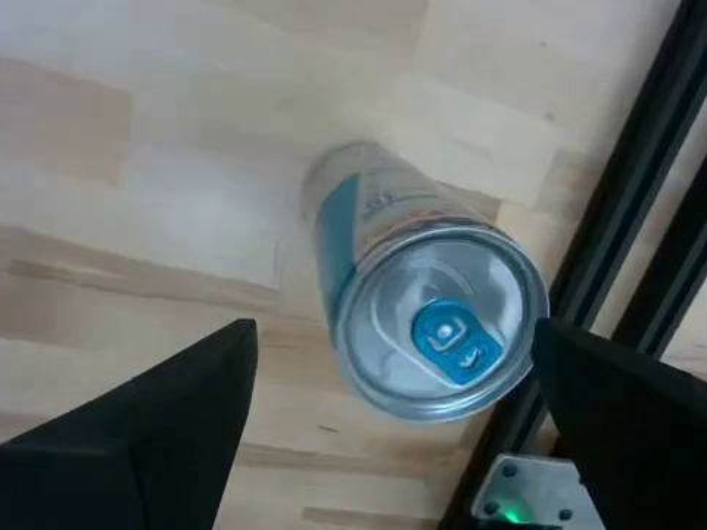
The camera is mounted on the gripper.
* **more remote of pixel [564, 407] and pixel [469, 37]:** pixel [469, 37]
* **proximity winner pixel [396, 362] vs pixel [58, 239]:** pixel [396, 362]
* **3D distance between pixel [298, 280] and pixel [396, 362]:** 138mm
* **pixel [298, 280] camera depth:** 247mm
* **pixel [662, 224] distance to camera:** 263mm
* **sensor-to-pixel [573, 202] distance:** 250mm
